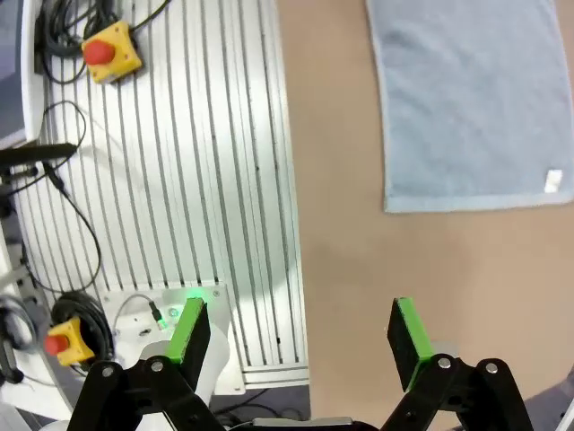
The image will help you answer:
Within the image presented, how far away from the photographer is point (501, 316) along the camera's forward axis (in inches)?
16.02

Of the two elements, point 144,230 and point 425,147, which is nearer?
point 425,147

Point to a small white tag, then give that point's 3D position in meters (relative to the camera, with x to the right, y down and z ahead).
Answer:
[555, 182], at (0.392, -0.056, 0.360)

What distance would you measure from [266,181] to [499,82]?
1.181 feet

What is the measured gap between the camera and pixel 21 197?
478 millimetres

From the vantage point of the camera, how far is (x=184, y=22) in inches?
16.79

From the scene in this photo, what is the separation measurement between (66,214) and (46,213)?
5.3cm

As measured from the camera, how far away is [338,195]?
357 millimetres

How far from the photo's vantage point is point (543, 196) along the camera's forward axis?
0.36 meters

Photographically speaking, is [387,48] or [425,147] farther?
[425,147]

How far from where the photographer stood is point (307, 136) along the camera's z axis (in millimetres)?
342

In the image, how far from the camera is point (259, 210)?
1.624 ft

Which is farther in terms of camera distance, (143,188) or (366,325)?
(143,188)

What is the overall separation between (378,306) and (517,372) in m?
0.35

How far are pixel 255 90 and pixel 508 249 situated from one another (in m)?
0.43

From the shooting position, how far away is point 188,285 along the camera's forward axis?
0.52 metres

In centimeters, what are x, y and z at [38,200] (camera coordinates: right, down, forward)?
(-46.9, -3.8, 48.0)

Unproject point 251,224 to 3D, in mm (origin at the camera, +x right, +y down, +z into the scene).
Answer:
(-57, 5, 499)
